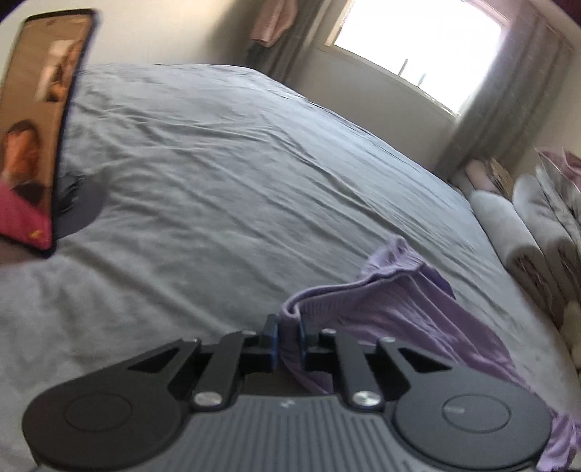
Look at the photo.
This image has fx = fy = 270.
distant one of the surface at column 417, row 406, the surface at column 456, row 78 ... surface at column 456, row 78
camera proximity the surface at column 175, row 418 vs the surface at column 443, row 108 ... surface at column 175, row 418
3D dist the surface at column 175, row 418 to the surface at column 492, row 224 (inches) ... 39.8
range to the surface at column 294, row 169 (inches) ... 14.6
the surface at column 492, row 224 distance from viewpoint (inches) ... 28.9
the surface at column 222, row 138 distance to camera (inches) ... 13.9
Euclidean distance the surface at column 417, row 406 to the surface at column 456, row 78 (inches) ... 105.1
